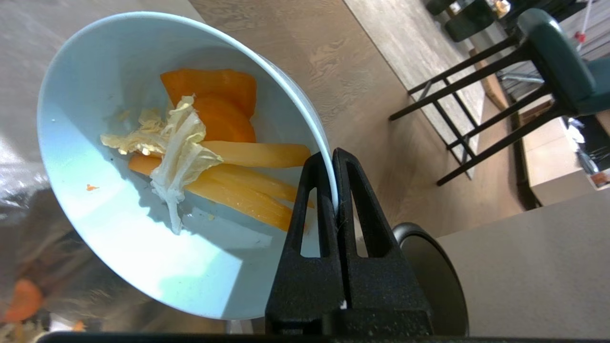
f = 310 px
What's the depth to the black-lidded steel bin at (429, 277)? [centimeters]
50.0 cm.
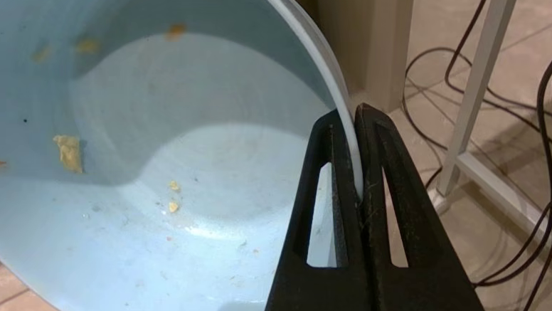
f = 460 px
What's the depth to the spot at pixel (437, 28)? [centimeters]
112.9 cm.
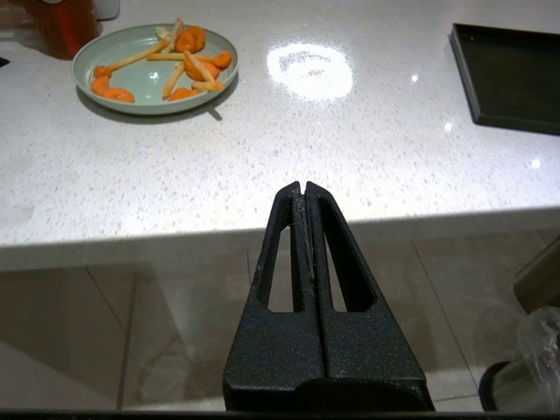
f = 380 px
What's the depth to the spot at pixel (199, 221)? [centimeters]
33.6 cm.
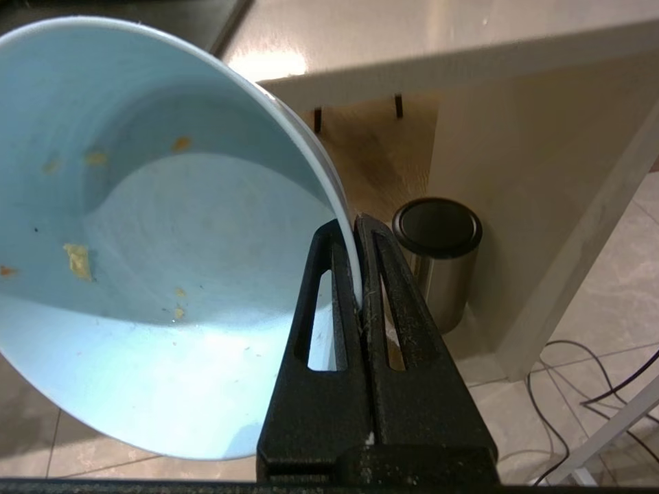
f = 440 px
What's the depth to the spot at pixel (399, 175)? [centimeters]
171.8 cm.
